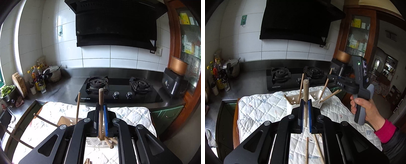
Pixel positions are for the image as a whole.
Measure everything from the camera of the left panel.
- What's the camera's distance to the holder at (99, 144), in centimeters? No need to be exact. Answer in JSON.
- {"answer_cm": 23}
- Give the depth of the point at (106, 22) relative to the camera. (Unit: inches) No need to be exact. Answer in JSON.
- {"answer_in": 22}
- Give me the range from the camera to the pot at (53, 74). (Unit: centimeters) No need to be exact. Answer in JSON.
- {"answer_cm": 79}
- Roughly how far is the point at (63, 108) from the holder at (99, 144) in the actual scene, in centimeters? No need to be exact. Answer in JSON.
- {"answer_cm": 34}
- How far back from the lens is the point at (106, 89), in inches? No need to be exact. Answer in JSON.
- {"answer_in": 27}
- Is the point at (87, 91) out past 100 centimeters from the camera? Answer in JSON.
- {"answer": false}
